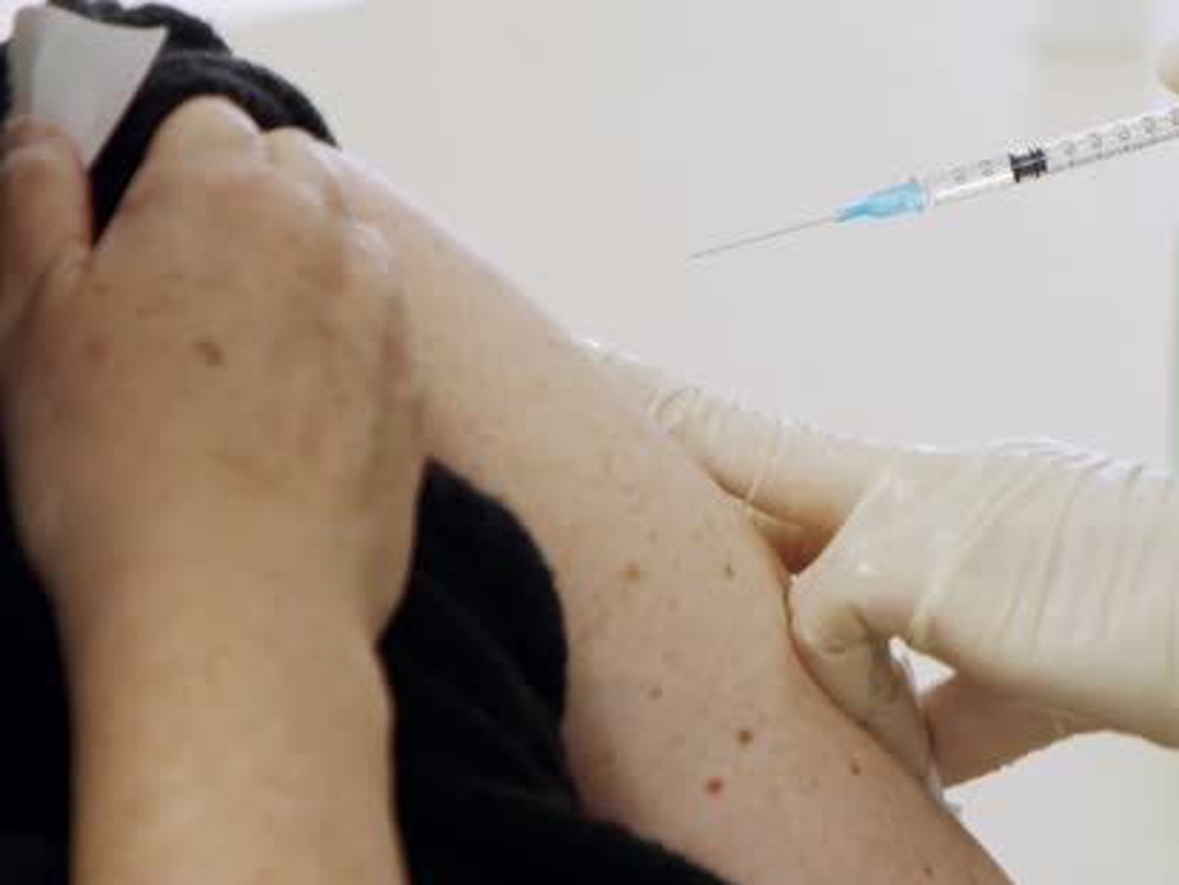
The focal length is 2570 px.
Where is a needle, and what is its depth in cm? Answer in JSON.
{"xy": [763, 238], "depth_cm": 38.6}
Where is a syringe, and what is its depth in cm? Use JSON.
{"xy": [1040, 164], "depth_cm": 39.9}
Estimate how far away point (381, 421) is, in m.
0.275
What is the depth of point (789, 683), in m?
0.334
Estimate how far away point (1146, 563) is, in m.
0.334
